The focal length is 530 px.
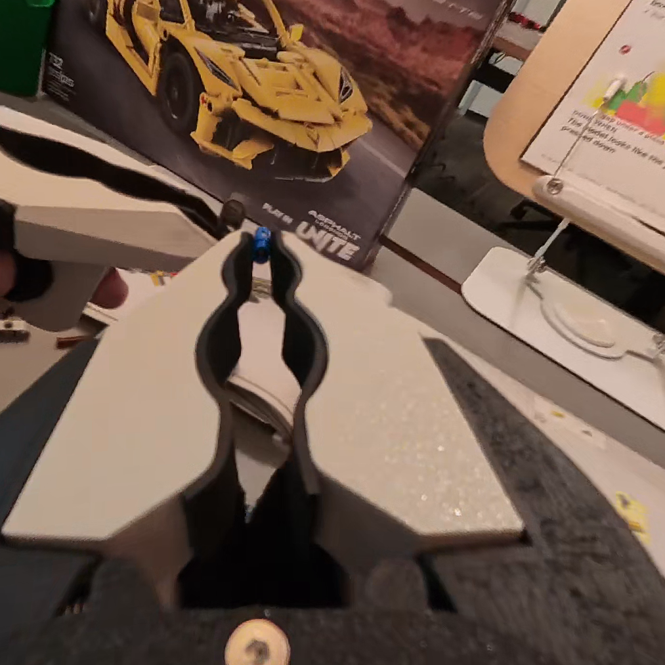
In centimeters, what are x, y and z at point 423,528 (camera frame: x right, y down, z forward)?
(1.0, 2.3, 6.8)

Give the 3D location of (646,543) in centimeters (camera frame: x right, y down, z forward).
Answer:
(19.4, 13.2, 38.1)

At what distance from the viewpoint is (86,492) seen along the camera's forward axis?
67 mm

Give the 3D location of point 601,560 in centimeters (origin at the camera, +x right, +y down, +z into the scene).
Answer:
(3.0, 2.6, 6.8)

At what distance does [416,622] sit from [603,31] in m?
0.488

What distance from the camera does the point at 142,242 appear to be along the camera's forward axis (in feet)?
0.476

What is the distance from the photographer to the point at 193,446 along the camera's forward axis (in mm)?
74

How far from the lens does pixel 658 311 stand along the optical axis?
238.4cm

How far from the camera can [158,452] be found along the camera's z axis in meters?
0.073

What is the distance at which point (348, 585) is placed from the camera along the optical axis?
245mm

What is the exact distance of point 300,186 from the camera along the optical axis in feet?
1.463

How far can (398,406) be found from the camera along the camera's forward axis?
0.277 feet

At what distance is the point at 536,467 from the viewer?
0.078m
